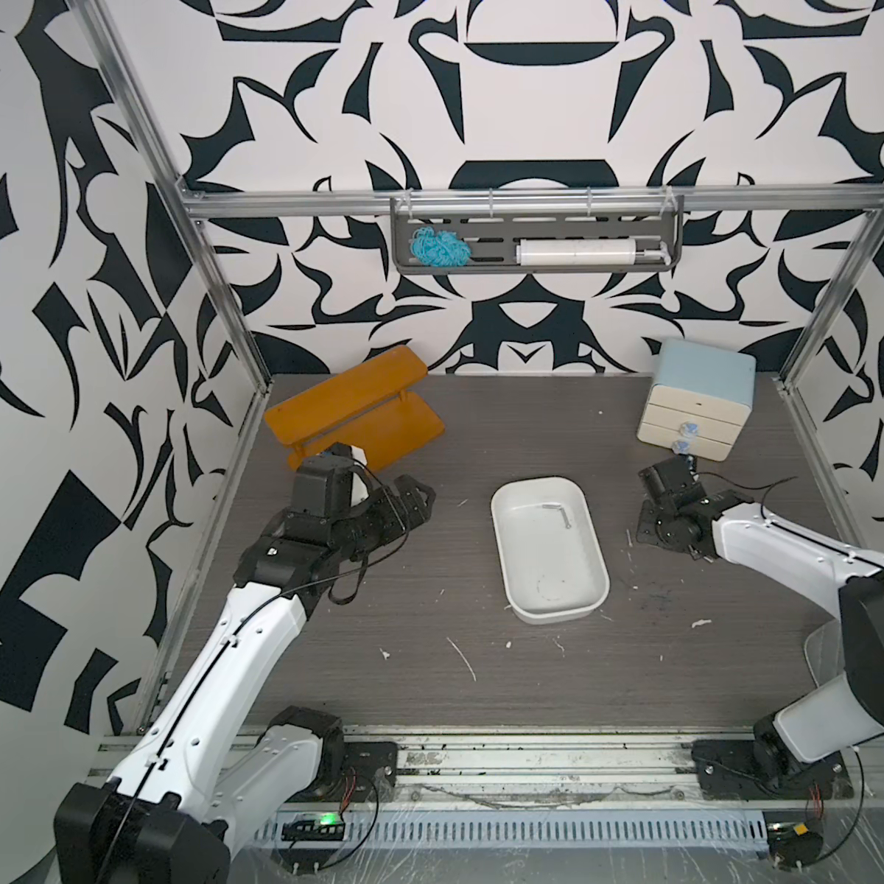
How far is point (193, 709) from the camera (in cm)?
43.4
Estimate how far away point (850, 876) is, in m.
0.681
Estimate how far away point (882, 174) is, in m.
0.924
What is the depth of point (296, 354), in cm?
120.2
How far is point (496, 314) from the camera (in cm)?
114.6
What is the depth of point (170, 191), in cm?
90.8
